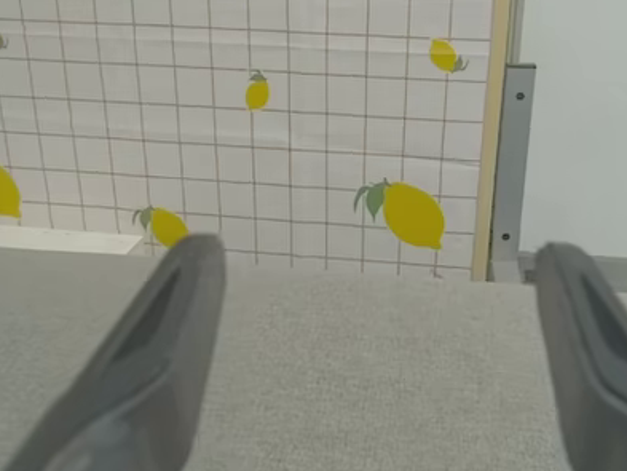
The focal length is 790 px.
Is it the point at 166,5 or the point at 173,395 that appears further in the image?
the point at 166,5

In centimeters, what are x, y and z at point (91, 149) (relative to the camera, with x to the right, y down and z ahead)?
(-29.3, -11.6, 106.5)

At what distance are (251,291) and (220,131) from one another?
554 millimetres

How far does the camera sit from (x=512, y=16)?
2.976 feet

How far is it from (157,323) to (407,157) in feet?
2.969

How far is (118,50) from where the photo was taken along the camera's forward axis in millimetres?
1001

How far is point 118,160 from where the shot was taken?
1065mm

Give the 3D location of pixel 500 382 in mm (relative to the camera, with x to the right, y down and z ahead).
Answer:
(95, 74, 402)

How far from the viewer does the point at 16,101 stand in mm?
1057

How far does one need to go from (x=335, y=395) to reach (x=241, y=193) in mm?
678

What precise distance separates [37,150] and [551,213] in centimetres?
72.2

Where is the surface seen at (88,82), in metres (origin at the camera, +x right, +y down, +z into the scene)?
(-0.289, -0.199, 1.027)

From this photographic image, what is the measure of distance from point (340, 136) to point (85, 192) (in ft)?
1.199

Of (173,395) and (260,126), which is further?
(260,126)

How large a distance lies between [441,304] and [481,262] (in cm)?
54.4

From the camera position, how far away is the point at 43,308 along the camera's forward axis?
0.474m

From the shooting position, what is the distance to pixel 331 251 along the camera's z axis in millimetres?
1058

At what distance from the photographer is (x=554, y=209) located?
1.126 metres

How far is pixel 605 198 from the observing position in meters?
1.107

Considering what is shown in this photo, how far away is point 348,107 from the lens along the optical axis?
97.3 centimetres
